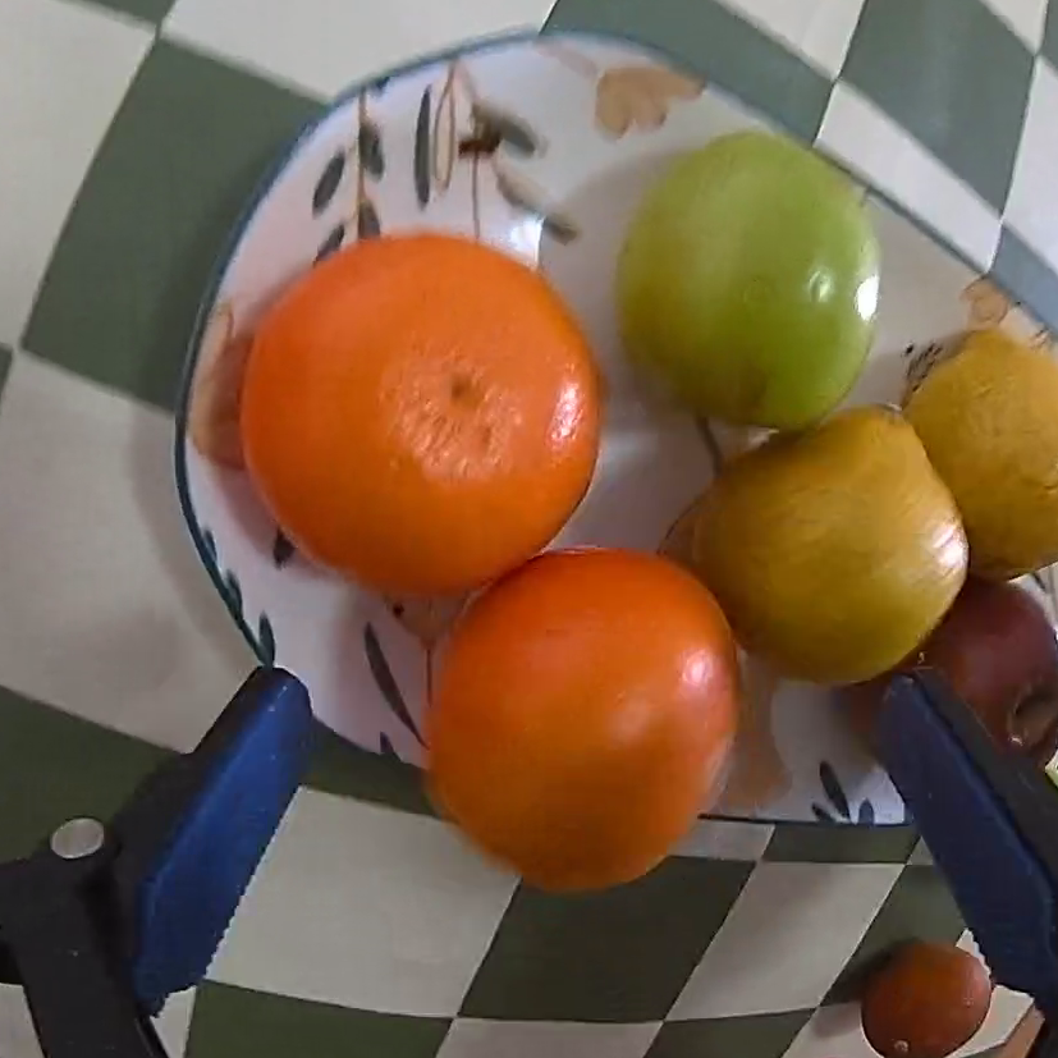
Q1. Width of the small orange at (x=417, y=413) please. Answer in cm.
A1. About 5.9 centimetres across.

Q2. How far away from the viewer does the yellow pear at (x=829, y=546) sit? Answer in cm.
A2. 14.9 centimetres, roughly.

